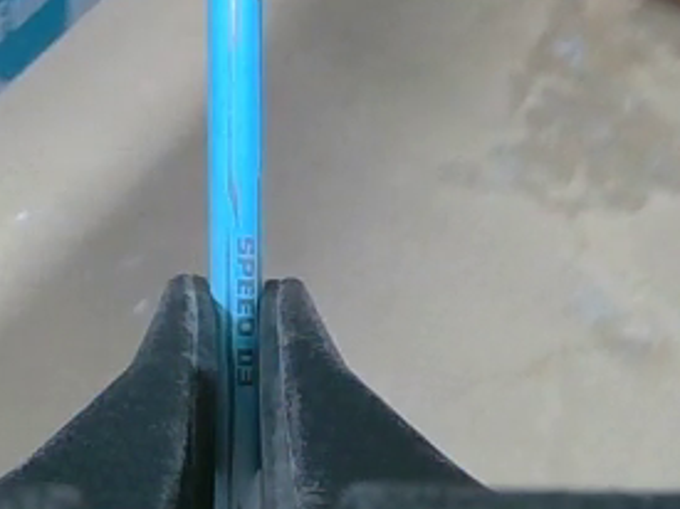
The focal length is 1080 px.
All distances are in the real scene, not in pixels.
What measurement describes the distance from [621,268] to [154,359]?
0.375m

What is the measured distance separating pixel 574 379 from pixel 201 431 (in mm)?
358

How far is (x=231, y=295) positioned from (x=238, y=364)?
0.020 meters

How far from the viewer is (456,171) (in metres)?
0.481

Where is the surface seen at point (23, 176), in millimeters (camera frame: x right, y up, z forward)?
(-144, 35, 476)

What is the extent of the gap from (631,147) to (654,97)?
31 millimetres

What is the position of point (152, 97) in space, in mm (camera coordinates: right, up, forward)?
(-89, 74, 497)

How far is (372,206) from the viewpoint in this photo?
0.472m

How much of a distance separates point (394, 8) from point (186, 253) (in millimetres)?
165

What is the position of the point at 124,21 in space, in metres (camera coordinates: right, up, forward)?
(-0.107, 0.116, 0.519)

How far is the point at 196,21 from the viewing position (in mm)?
520

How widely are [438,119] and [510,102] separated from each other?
0.035 m

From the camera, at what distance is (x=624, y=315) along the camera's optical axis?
0.449m

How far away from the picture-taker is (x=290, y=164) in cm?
48.1

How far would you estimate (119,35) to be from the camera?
0.515m

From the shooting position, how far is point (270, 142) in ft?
1.598

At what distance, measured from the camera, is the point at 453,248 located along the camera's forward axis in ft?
1.517

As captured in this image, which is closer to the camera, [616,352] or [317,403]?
[317,403]

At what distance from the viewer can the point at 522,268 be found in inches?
18.05

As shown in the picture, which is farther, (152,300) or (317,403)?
(152,300)
